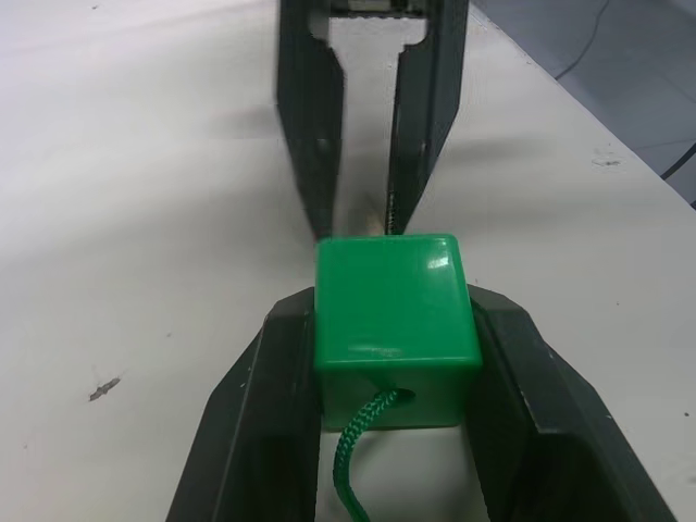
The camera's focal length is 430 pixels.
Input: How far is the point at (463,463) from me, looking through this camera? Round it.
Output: 3in.
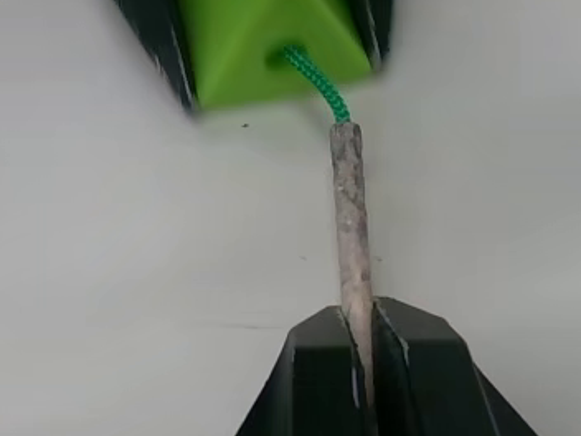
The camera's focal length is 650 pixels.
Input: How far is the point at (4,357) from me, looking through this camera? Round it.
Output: 4in.
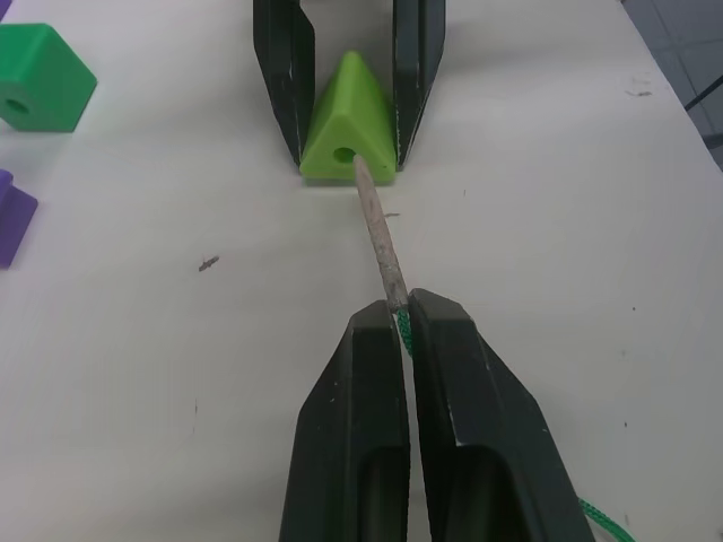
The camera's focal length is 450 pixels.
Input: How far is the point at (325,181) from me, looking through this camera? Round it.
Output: 6in.
